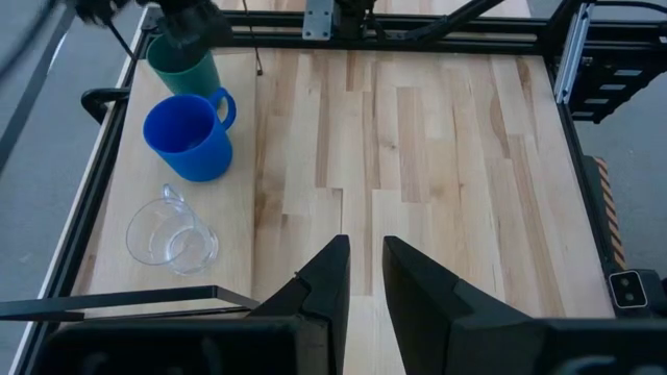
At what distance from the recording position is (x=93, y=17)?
0.296 m

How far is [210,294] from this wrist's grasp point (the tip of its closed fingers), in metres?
0.212

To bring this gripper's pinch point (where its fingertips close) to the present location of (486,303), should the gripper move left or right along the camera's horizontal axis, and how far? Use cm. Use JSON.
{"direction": "right", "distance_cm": 1.8}

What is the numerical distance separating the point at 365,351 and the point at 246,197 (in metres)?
0.252

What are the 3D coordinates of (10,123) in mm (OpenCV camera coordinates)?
(-1577, -329, 1620)

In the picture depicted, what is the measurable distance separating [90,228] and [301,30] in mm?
487

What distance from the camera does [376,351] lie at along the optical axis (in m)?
0.421

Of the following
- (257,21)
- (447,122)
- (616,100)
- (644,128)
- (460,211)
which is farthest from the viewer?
(644,128)

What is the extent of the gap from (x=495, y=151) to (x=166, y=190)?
19.62 inches

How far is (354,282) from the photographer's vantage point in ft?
1.494

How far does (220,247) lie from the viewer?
1.406 ft

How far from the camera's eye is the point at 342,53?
2.036 feet

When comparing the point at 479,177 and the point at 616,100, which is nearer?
the point at 479,177

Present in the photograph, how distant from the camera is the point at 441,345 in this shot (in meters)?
0.061

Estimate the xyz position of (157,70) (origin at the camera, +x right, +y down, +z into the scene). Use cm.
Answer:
(-22.0, -14.9, 41.2)

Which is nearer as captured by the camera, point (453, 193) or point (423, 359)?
point (423, 359)

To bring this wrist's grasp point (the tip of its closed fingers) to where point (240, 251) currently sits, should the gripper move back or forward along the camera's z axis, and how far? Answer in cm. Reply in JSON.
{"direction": "forward", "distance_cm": 31.7}

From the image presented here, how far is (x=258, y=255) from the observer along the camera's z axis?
0.470m

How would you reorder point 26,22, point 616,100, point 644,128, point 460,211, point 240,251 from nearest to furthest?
point 240,251, point 460,211, point 616,100, point 644,128, point 26,22

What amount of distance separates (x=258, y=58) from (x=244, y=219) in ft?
1.015

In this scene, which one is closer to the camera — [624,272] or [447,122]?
[624,272]

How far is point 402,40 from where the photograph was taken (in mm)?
606

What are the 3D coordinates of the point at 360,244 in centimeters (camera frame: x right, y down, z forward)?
(3.4, 7.5, 47.7)

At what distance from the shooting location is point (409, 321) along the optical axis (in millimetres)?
80

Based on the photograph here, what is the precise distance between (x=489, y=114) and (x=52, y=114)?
1988 mm

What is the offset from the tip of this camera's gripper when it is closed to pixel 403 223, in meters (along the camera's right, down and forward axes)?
(0.088, 0.028, 0.380)

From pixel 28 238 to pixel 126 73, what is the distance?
1288mm
